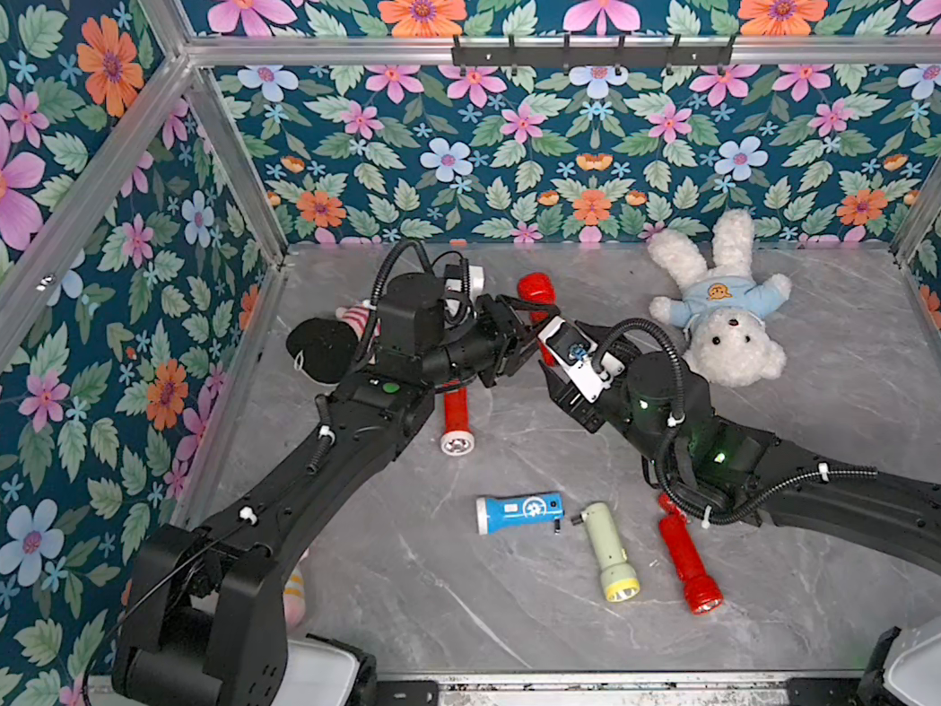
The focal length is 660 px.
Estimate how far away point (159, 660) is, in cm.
43.1
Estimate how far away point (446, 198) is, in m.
1.178
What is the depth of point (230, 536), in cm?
45.0
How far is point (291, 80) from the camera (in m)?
0.997
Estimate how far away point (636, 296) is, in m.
1.150
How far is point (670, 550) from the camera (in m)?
0.854
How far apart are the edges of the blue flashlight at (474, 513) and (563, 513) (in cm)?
12.0
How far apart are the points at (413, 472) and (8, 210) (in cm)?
56.2
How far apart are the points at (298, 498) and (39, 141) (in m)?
0.544
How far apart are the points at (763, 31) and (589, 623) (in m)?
0.840
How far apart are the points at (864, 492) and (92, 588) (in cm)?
87.5
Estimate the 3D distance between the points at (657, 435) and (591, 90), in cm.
61.0
